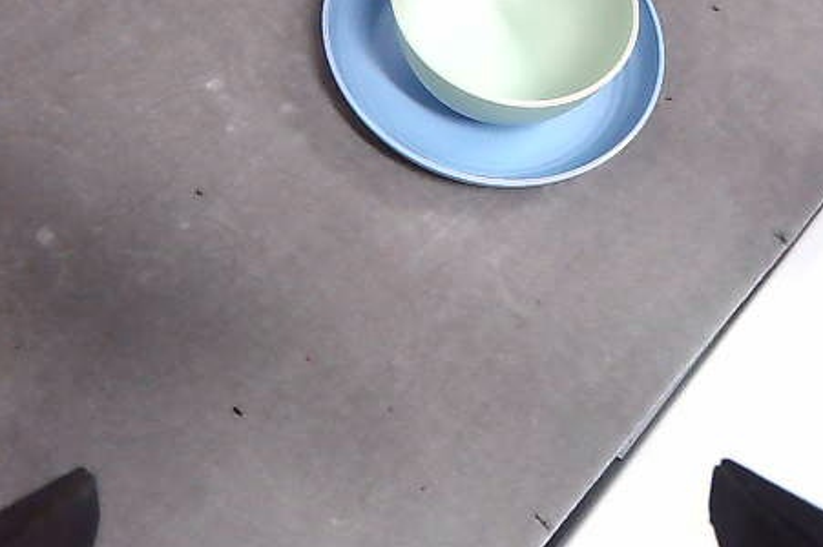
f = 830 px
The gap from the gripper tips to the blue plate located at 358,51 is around 15.6 inches.
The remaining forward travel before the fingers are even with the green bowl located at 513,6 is 16.9 inches.
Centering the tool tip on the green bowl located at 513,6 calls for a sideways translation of 2.5 inches right.
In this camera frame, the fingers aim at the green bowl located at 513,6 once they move up.
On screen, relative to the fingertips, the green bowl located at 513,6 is higher.
